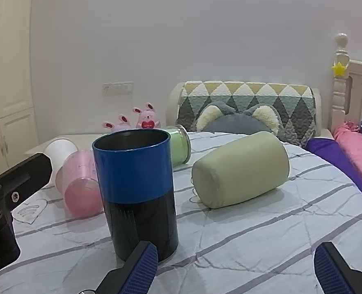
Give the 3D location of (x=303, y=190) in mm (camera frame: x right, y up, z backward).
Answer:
(160, -56, -304)

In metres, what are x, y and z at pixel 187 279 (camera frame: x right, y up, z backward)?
(0.002, -0.106, -0.186)

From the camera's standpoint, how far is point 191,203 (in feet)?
1.00

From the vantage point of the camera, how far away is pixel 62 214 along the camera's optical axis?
0.30 m

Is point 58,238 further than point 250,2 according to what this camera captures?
No

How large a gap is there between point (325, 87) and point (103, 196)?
1290 mm

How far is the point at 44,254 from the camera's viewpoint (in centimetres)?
22.2

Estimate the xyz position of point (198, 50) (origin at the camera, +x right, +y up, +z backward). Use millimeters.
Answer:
(77, 539, -1336)

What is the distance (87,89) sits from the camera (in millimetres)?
1684

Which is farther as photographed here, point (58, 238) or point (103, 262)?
point (58, 238)

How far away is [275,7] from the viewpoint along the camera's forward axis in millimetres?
1113

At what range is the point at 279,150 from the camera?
28.9 cm

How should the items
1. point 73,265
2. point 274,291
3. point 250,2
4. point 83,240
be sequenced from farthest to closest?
1. point 250,2
2. point 83,240
3. point 73,265
4. point 274,291

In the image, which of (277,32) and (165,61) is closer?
(277,32)

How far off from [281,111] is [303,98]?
0.449 ft

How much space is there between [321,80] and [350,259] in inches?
47.58

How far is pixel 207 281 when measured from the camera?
0.18 meters

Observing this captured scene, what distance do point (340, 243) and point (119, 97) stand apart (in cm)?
158.1

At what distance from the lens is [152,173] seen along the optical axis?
7.36 inches

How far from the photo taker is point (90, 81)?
5.439 ft

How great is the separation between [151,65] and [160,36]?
0.18m

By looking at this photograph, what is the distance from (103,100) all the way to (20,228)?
149.0 centimetres

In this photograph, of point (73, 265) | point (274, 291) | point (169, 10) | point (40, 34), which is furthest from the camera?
point (40, 34)
